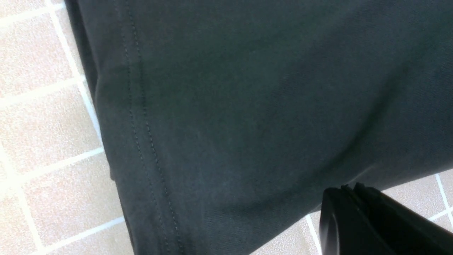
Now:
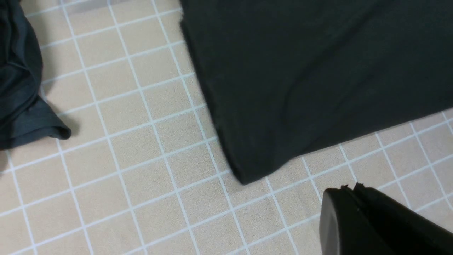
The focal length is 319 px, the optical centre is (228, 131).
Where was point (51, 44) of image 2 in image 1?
out of view
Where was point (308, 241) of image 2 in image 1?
out of view
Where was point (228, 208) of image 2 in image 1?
out of view
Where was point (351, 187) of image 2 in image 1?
on the gripper
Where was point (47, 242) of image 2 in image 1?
out of view
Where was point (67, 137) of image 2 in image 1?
out of view
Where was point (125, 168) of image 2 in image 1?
[59, 243]
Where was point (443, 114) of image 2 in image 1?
out of view
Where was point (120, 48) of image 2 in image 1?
out of view
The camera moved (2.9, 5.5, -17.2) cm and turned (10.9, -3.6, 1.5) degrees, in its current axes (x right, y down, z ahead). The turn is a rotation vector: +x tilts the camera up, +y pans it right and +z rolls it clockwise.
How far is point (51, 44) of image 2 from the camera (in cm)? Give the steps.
Same point in image 1: out of view, so can't triangulate
Estimated depth ≈ 35.0 cm
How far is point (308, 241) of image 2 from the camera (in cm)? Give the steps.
Same point in image 1: out of view, so can't triangulate
Estimated depth ≈ 34.1 cm
